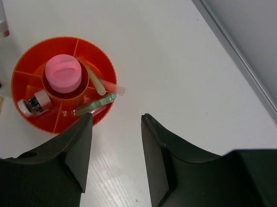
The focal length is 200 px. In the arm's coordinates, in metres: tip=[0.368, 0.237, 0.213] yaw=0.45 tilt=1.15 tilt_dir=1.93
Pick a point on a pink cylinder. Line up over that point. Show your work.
Pink cylinder: pixel (63, 73)
Where the gripper would land: (92, 135)
Offset right in the picture ≈ -0.047 m
Offset up in the picture ≈ 0.061 m
Picture right, in the arm's axes = (cos(yaw), sin(yaw)) = (cos(0.45), sin(0.45)) = (0.900, 0.435)
Picture up, in the arm's axes = (-sin(yaw), cos(yaw)) = (-0.435, 0.900)
Move = offset right × picture right + offset up × picture up = -0.047 × (0.900, 0.435) + 0.061 × (-0.435, 0.900) = (-0.069, 0.034) m
Goal = tip + move = (0.368, 0.237) + (-0.069, 0.034) = (0.299, 0.271) m
Distance to move = √((-0.069)² + 0.034²) = 0.077 m
Lined up to begin with (within 0.02 m)? 0.077 ≥ 0.02, so no
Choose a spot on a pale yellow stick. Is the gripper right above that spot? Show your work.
Pale yellow stick: pixel (95, 81)
Where the gripper would land: (92, 135)
Offset right in the picture ≈ -0.005 m
Offset up in the picture ≈ 0.071 m
Picture right, in the arm's axes = (cos(yaw), sin(yaw)) = (cos(0.45), sin(0.45)) = (0.900, 0.435)
Picture up, in the arm's axes = (-sin(yaw), cos(yaw)) = (-0.435, 0.900)
Move = offset right × picture right + offset up × picture up = -0.005 × (0.900, 0.435) + 0.071 × (-0.435, 0.900) = (-0.035, 0.062) m
Goal = tip + move = (0.368, 0.237) + (-0.035, 0.062) = (0.333, 0.299) m
Distance to move = √((-0.035)² + 0.062²) = 0.071 m
Lined up (within 0.02 m)? 0.071 ≥ 0.02, so no
